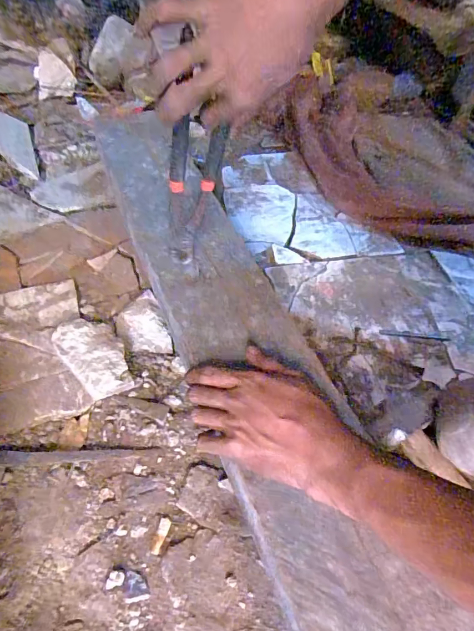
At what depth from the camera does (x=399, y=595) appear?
0.274 metres

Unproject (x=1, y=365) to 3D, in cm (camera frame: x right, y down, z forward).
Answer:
(-27.4, 5.9, 48.1)

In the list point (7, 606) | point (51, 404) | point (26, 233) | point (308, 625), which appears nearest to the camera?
point (308, 625)

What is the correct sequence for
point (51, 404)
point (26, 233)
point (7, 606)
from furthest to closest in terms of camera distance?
point (26, 233) → point (51, 404) → point (7, 606)

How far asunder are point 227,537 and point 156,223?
1.224ft

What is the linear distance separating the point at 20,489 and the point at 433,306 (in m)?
0.554

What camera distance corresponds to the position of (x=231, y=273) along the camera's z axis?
0.484m

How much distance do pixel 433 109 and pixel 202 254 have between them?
30.87 inches

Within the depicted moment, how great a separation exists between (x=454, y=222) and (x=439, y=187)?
0.158m

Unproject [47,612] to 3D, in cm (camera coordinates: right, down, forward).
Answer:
(-15.4, 24.3, 32.1)

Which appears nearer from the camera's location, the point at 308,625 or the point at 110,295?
the point at 308,625

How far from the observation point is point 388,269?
0.634 m

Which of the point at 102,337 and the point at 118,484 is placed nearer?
the point at 118,484

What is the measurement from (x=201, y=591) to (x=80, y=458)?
0.569 feet

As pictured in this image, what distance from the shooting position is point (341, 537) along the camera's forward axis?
0.971ft

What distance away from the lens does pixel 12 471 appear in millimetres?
397

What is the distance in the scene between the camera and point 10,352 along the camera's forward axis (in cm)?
49.3

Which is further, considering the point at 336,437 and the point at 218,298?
the point at 218,298

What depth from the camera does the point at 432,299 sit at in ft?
1.970

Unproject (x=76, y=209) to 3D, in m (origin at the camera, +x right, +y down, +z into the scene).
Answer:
(-0.254, -0.166, 0.678)

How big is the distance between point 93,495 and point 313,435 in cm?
22.9

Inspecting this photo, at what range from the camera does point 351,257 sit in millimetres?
640

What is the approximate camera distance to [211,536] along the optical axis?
0.366m
